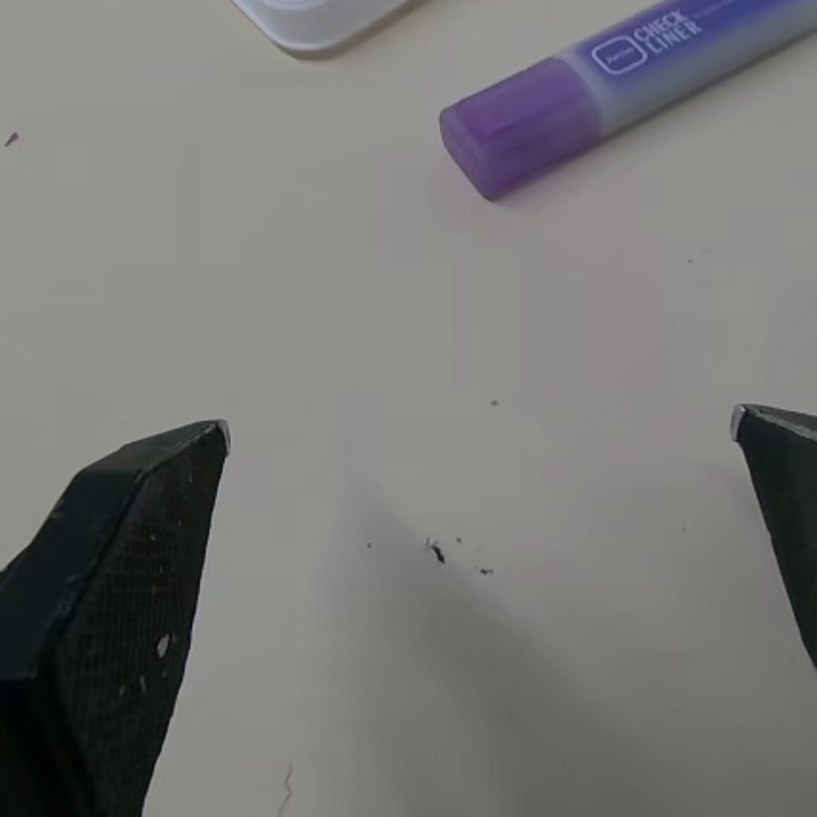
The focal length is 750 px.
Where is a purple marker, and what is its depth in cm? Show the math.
Location: (570, 101)
Opposite edges: (626, 21), (670, 104)
Span in pixels = √((670 − 626)² + (104 − 21)²) = 94 px
Real span ≈ 2.4 cm
Distance = focal length × real span / span in pixels = 750 × 2.4 / 94 = 19.1 cm
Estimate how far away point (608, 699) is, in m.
0.121
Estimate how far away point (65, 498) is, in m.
0.071
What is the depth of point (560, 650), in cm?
13.1
